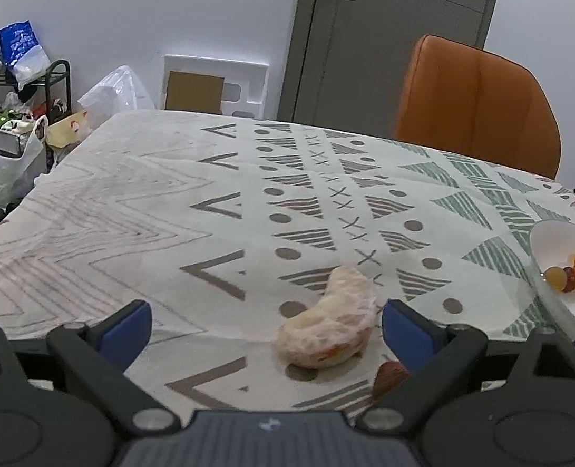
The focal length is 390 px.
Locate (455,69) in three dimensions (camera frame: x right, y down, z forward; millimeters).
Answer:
(357, -337, 717)

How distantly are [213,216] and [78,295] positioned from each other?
12.7 cm

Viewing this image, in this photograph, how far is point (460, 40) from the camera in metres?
1.497

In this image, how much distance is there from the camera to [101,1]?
1320 mm

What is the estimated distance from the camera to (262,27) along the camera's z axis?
146.2 cm

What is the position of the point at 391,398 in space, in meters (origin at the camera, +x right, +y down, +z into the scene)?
(0.020, 0.032, 0.068)

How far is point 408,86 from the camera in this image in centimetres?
67.0

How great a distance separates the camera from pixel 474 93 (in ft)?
2.479

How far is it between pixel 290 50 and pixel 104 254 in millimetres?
1502

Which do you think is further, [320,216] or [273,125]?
[273,125]

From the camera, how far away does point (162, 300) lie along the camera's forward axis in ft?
0.750

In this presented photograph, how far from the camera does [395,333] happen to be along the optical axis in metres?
0.132

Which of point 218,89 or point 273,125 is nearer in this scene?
point 273,125

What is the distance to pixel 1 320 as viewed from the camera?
0.184 meters

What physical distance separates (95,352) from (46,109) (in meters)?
1.815

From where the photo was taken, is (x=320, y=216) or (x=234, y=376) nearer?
(x=234, y=376)

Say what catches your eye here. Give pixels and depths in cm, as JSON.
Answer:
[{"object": "patterned tablecloth", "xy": [221, 197], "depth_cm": 33.3}]

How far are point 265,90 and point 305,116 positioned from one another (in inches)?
8.56
